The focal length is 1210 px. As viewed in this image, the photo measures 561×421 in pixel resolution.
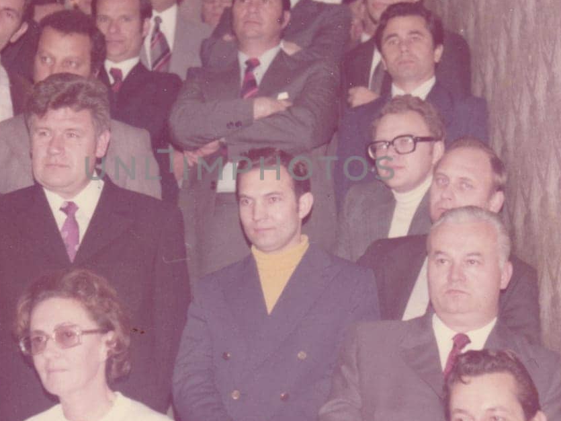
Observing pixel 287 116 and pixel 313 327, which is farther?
pixel 287 116

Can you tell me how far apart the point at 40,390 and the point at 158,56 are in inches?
90.9

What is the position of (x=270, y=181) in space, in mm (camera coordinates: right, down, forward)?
(-30, -87, 3588)

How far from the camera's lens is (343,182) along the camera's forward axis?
4464mm

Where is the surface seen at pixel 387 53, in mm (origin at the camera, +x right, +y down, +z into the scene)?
(405, -591, 4557)

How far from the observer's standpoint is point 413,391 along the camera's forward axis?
3.24 meters

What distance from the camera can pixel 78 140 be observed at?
144 inches

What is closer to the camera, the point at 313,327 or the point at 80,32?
the point at 313,327

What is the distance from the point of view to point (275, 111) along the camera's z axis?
13.9ft

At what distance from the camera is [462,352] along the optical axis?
305 cm

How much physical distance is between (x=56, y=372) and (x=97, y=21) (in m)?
2.24

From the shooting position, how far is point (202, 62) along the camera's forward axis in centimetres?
488

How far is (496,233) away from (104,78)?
1.86m

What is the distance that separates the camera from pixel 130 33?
481cm

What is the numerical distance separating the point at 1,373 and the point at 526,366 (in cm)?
149

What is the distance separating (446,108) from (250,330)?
1409 mm

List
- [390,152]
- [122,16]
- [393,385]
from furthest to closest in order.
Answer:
[122,16] → [390,152] → [393,385]

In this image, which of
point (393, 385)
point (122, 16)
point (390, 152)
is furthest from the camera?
point (122, 16)

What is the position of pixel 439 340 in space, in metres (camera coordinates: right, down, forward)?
(0.43, 0.35, 3.30)

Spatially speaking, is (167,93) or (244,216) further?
(167,93)

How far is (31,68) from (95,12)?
346 millimetres

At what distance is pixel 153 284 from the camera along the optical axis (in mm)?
3634

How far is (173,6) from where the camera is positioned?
5637 millimetres
